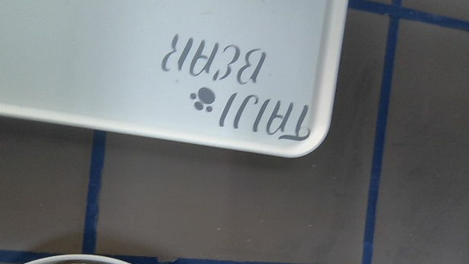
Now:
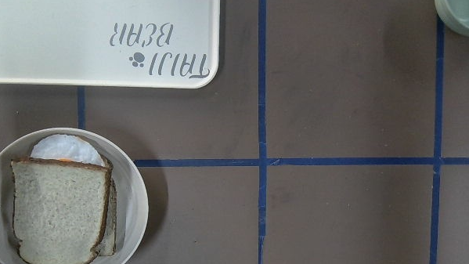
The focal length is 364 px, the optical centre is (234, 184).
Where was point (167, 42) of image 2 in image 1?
[253, 79]
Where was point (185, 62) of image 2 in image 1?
[277, 113]
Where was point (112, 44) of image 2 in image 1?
[165, 67]
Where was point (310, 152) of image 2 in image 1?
[427, 261]
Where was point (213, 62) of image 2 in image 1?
[319, 120]
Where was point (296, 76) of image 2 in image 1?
[422, 155]
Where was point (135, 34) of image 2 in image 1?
[206, 57]
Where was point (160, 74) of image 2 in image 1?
[236, 126]
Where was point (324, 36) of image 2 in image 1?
[462, 105]
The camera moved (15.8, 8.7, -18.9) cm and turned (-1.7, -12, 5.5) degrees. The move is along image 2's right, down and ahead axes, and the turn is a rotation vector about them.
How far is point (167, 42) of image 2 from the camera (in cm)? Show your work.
In image 1: (253, 79)
Lens distortion: small
Without the rotation = (253, 79) rotated by (1.7, 12, -5.5) degrees = (321, 59)
Parallax in x = 321 − 167 = 154 px
Pixels from centre = 321 − 234 = 87 px
Depth = (focal length × move right − pixels from centre × move ahead) / parallax = (364 × 15.8 − 87 × (-18.9)) / 154 = (5751.2 − (-1644.3)) / 154 = 7395.5 / 154 = 48.0 cm
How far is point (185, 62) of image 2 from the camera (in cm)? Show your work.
In image 1: (277, 113)
Lens distortion: small
Without the rotation = (277, 113) rotated by (1.7, 12, -5.5) degrees = (350, 90)
Parallax in x = 350 − 185 = 165 px
Pixels from centre = 350 − 234 = 116 px
Depth = (focal length × move right − pixels from centre × move ahead) / parallax = (364 × 15.8 − 116 × (-18.9)) / 165 = (5751.2 − (-2192.4)) / 165 = 7943.6 / 165 = 48.1 cm
